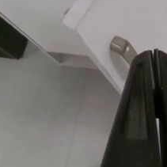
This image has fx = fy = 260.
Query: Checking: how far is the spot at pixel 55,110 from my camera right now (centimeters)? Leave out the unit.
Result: 110.1
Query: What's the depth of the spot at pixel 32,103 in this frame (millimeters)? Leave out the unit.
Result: 1150
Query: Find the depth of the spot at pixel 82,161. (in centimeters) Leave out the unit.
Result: 100.4
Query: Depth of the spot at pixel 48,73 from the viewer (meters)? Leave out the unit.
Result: 1.159
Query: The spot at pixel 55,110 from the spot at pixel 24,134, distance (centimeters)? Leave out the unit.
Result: 15.9
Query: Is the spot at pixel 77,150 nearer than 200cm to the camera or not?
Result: yep
